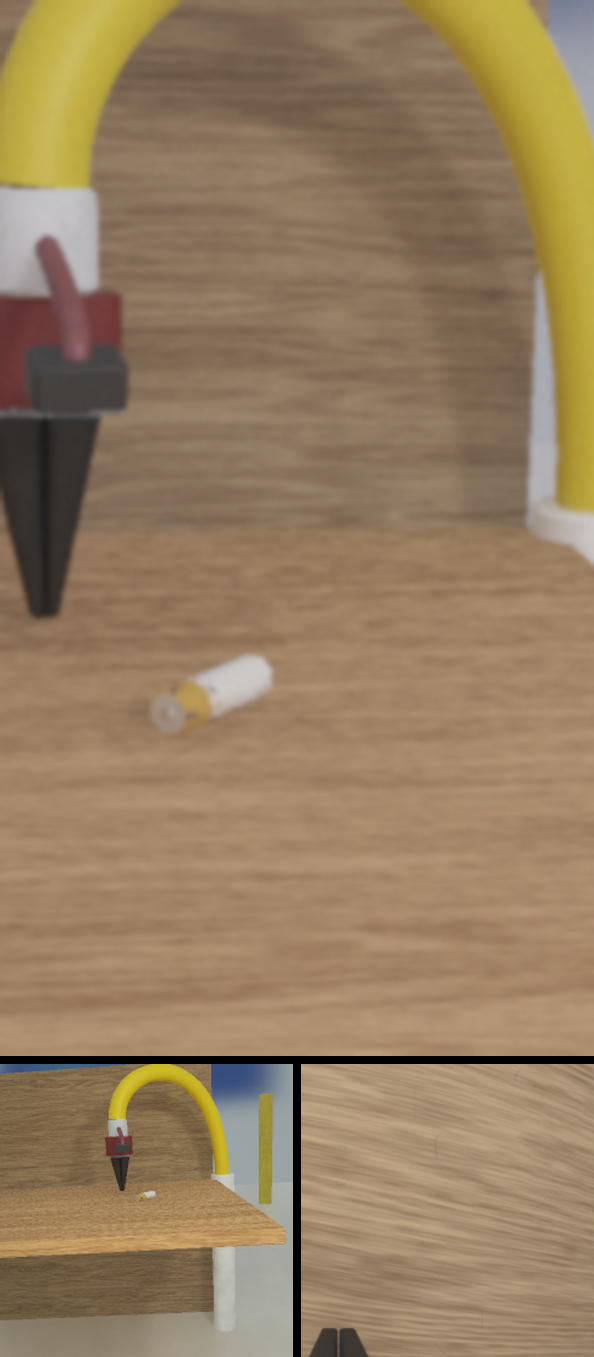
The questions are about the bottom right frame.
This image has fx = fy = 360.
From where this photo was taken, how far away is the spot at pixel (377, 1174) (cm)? 13.8 centimetres
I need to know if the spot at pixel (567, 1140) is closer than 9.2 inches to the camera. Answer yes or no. yes
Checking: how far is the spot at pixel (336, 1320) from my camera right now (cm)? 15.1 centimetres
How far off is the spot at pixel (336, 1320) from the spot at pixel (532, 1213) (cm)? 10.2 centimetres
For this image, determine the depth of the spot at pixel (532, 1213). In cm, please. 16.5 centimetres
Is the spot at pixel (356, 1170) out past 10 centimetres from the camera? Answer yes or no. yes
